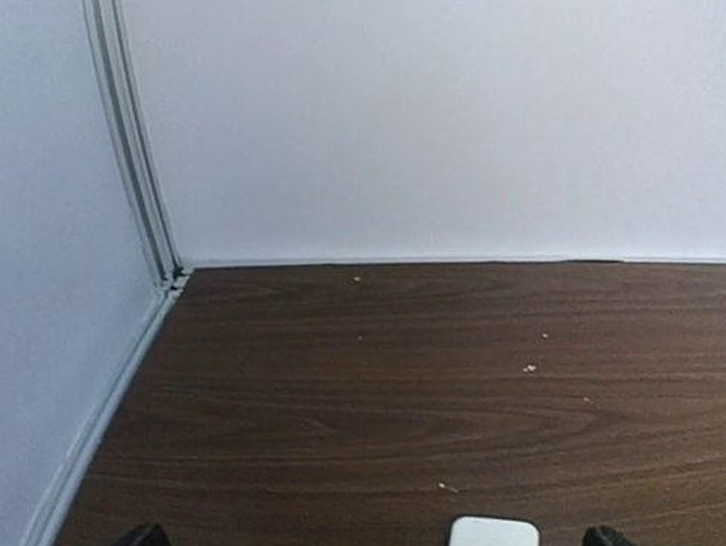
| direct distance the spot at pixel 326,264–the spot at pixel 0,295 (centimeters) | 34.5 |
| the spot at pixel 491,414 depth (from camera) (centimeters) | 36.3 |
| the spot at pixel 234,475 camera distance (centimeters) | 33.0 |
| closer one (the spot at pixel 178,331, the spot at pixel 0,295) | spot at pixel 0,295 |
